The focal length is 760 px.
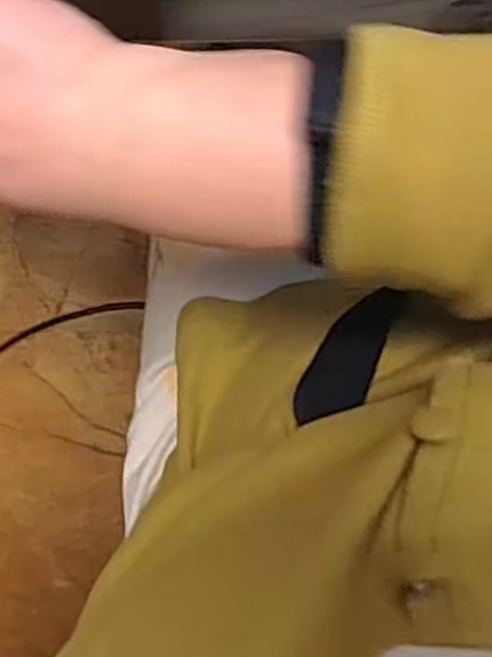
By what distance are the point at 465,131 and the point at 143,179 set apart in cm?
9.4

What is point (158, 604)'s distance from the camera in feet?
0.810

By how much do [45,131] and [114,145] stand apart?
22 mm

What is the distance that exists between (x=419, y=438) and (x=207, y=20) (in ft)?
1.144

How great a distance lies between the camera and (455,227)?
0.207 metres

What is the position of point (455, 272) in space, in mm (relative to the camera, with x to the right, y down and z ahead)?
(58, -17, 215)

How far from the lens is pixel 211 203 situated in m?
0.224

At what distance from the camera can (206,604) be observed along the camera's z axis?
24.2 centimetres

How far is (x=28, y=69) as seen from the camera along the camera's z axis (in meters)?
0.221

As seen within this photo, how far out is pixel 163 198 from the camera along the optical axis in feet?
0.748

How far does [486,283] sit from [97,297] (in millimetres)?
824

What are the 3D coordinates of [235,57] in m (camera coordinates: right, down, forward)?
(-0.003, -0.081, 0.217)

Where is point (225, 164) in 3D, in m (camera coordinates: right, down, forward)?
(-0.006, -0.049, 0.218)

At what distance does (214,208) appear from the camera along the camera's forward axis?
8.85 inches

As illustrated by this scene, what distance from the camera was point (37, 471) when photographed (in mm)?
1041

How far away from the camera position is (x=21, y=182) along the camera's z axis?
0.233 metres

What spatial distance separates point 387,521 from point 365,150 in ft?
0.303

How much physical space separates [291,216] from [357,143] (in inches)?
1.22
